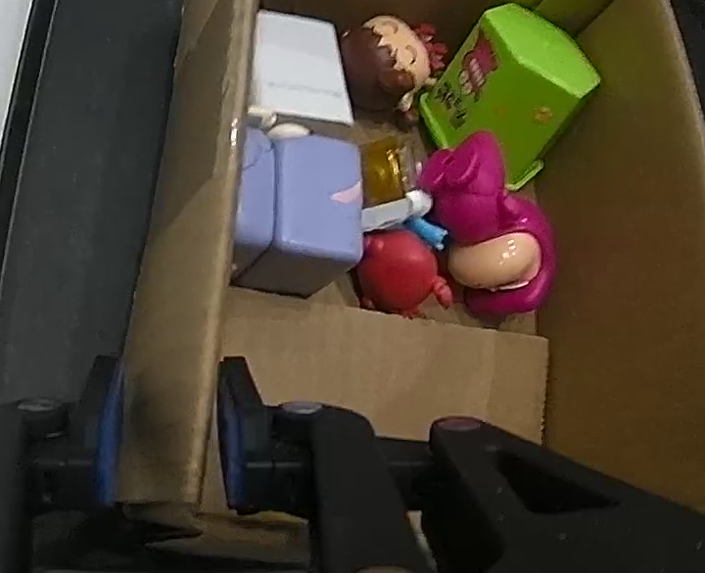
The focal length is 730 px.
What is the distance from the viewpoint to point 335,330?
9.17 inches

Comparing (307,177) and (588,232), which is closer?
(307,177)

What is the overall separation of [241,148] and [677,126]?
0.157 meters

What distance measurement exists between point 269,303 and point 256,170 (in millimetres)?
45

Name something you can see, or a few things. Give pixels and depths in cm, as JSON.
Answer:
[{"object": "black tray", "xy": [64, 95], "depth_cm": 23.0}, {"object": "cardboard box", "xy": [641, 232], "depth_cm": 23.1}, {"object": "green hexagonal box", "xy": [514, 80], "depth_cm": 23.7}, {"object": "purple block toy", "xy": [304, 213], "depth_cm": 20.3}, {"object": "white charger", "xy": [299, 71], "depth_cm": 23.7}]

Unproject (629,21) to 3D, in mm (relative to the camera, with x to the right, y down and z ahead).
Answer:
(107, -92, 245)

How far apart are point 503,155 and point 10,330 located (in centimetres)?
17.6

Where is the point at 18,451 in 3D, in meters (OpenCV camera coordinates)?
(-0.041, 0.022, 0.083)

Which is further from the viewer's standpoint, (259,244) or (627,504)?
(259,244)

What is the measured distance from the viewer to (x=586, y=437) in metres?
0.236

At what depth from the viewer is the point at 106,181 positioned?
22.7 centimetres

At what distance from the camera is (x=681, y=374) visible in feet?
0.672

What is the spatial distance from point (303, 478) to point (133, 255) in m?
0.144

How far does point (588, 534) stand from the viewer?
7.3cm

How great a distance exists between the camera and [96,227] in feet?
0.726

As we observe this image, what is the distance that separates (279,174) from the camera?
0.203 metres

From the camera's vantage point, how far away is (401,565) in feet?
0.226

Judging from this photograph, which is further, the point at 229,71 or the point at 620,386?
the point at 620,386
